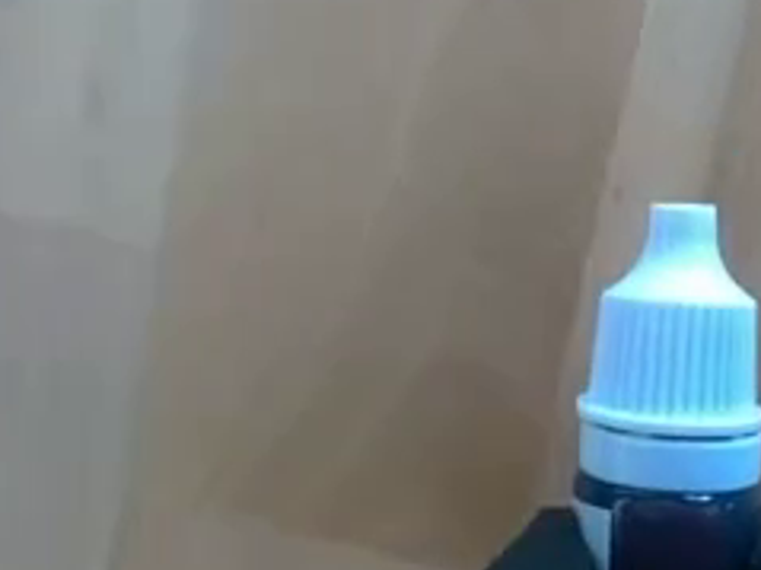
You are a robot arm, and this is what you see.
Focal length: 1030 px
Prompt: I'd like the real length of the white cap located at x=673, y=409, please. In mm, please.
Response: It's about 28 mm long.

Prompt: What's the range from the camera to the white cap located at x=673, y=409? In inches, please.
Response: Estimated at 3.8 in.

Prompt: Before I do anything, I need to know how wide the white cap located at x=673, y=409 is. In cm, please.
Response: Approximately 1.5 cm.

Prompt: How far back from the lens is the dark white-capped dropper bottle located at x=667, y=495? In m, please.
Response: 0.096 m or so.

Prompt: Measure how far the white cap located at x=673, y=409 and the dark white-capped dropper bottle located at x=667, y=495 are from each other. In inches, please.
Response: Estimated: 0.3 in.

